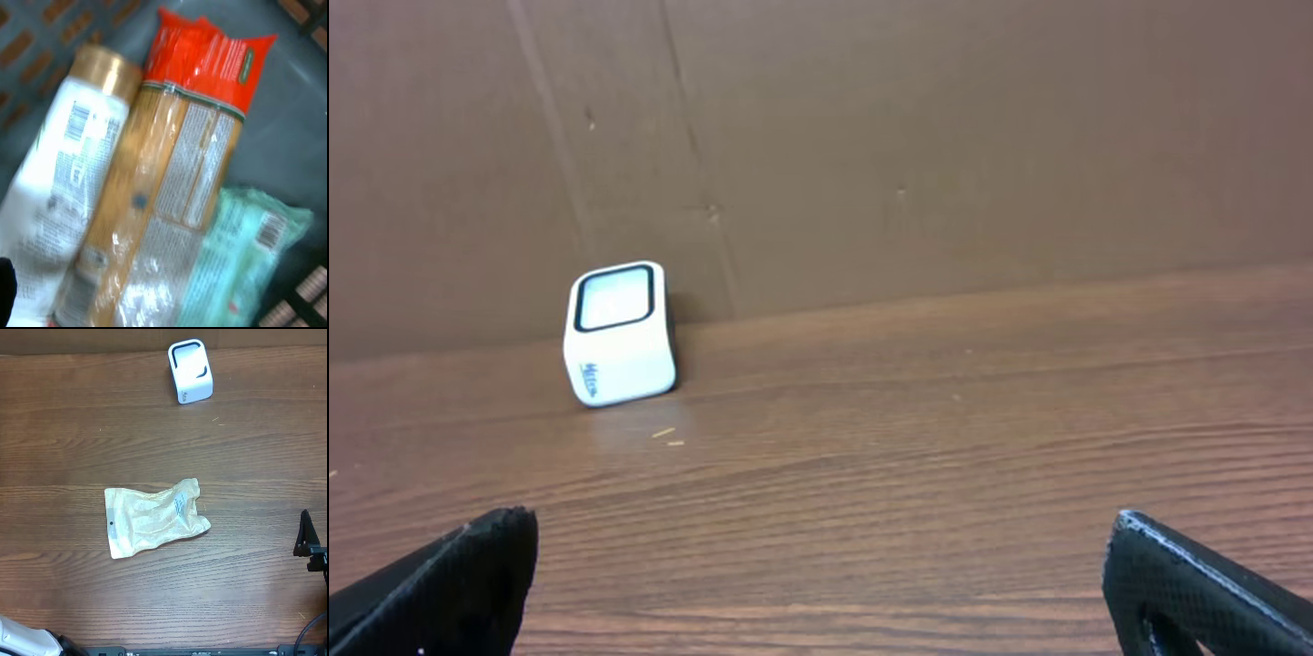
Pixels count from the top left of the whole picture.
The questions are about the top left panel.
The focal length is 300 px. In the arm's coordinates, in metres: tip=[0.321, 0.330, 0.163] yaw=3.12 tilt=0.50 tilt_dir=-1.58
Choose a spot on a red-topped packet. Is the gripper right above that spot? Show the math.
Red-topped packet: at (188, 177)
Spot straight below the gripper: (170, 227)
Gap right in the image ~ 0.011 m
Gap up in the image ~ 0.032 m
Image right, in the arm's axes = (cos(yaw), sin(yaw)) = (cos(3.12), sin(3.12)) = (-1.000, 0.022)
Image up, in the arm's axes = (-sin(yaw), cos(yaw)) = (-0.022, -1.000)
Move = gap right * image right + gap up * image up = 0.011 * (-1.000, 0.022) + 0.032 * (-0.022, -1.000) = (-0.012, -0.032) m
Goal = tip + move = (0.321, 0.330) + (-0.012, -0.032) = (0.309, 0.298) m
Distance to move = sqrt((-0.012)**2 + (-0.032)**2) = 0.034 m
Lined up (within 0.02 m)? 0.034 >= 0.02, so no
